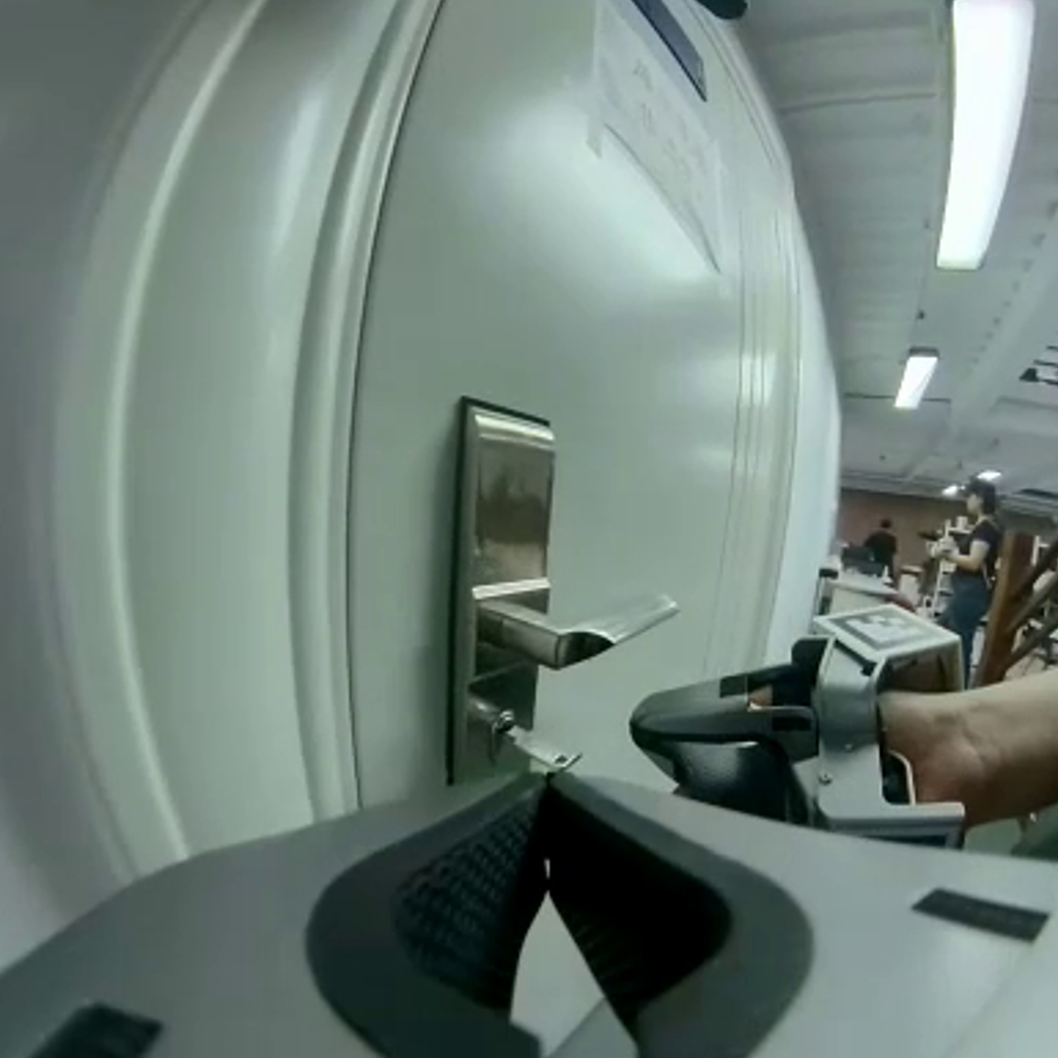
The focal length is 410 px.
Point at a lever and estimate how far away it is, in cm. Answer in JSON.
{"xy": [512, 625], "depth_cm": 23.1}
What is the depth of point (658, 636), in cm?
46.7
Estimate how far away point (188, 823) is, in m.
0.11
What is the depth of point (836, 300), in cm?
195.5
